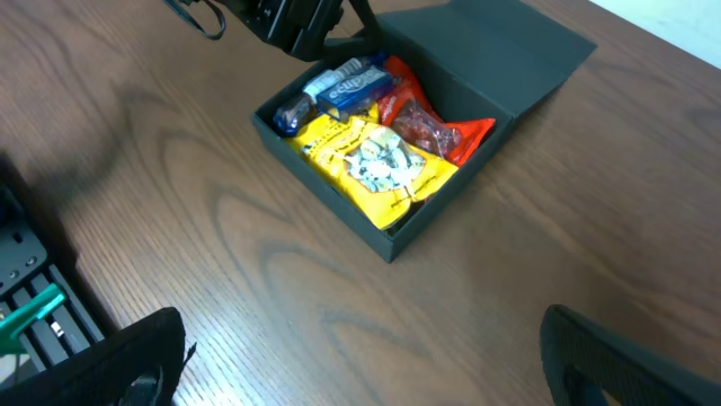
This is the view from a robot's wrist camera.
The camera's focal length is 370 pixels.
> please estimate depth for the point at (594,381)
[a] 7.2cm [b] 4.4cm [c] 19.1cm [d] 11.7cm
[a]
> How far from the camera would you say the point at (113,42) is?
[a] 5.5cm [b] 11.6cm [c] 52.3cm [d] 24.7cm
[c]
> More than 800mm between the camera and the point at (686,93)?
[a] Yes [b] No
[b]
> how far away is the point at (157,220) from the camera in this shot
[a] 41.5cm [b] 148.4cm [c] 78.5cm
[a]
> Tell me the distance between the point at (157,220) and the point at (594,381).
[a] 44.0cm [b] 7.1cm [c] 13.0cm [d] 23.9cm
[a]
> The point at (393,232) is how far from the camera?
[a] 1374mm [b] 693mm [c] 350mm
[c]
